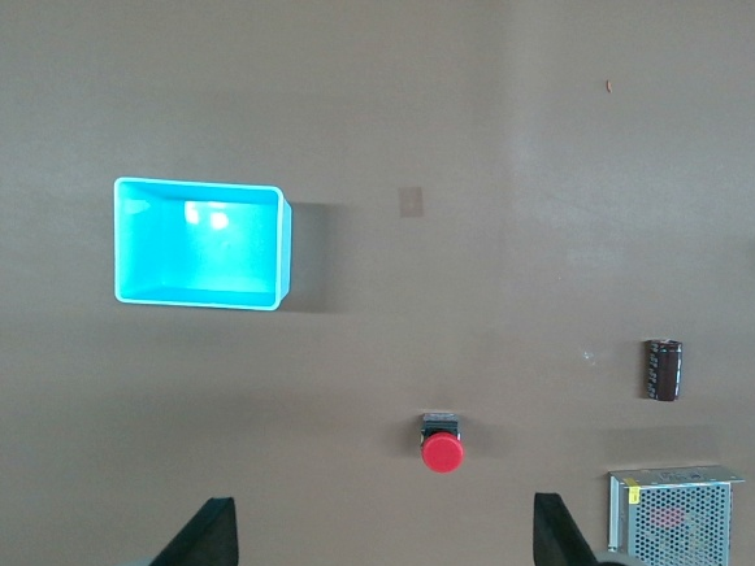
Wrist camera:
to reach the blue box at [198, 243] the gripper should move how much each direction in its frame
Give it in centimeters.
Left: 21.6 cm, up: 10.7 cm, forward: 35.7 cm
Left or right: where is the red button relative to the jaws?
Right
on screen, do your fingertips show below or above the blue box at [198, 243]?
Below
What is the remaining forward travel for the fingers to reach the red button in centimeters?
30.0 cm
